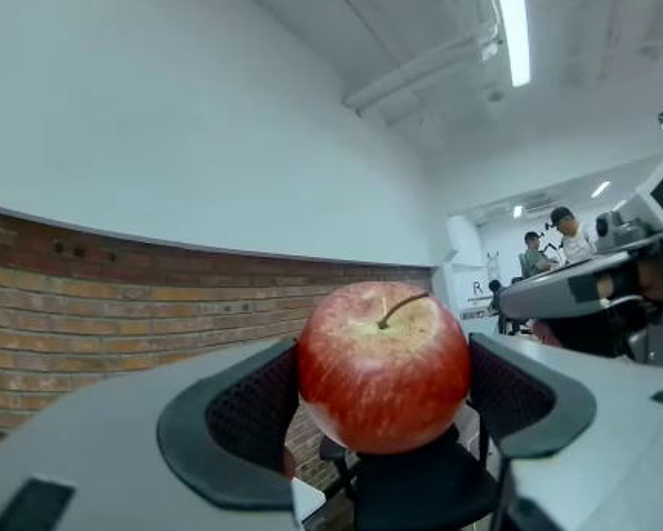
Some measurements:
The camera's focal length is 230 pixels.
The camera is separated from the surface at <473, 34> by ninety-one centimetres.
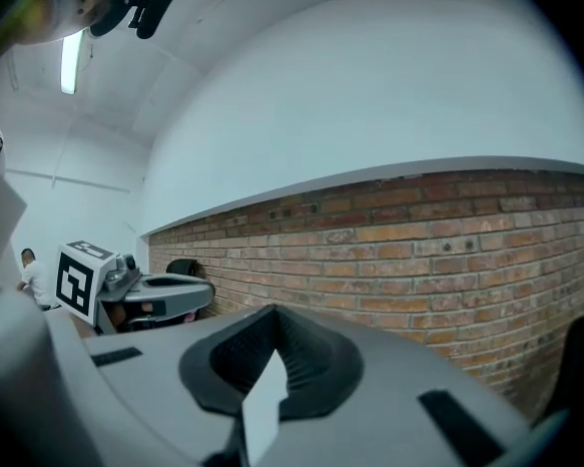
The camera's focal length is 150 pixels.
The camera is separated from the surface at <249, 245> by seventy-two centimetres.
